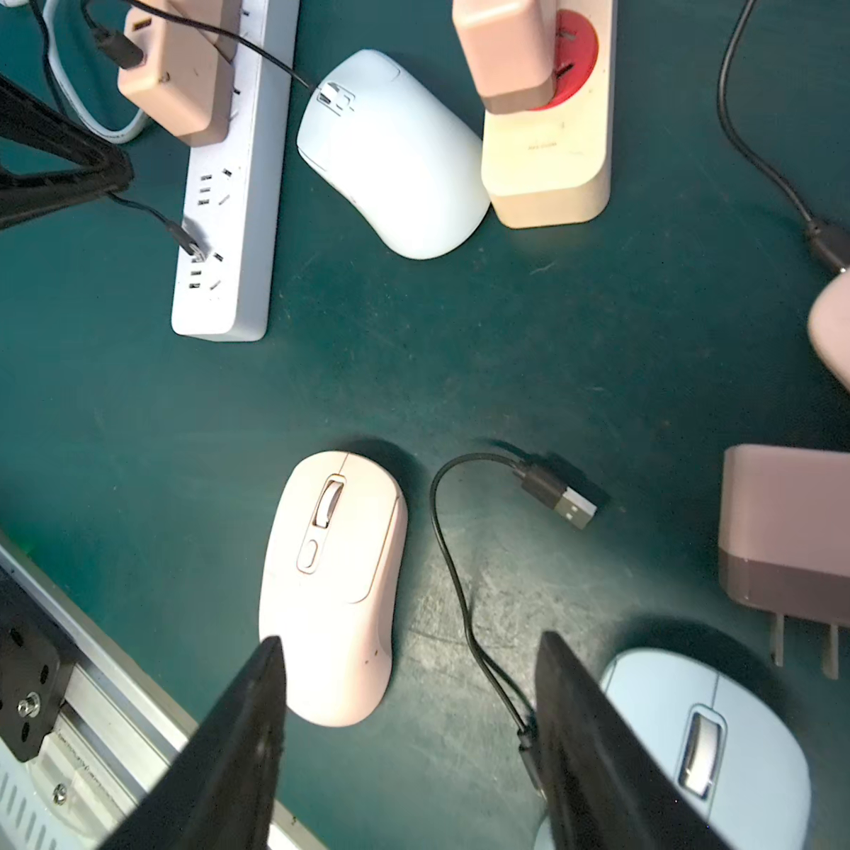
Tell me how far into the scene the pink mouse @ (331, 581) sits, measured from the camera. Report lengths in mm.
Roughly 190 mm.
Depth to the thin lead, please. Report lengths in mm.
Roughly 266 mm.
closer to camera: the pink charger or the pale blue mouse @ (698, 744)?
The pale blue mouse.
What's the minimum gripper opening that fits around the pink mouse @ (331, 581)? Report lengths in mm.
Roughly 57 mm.
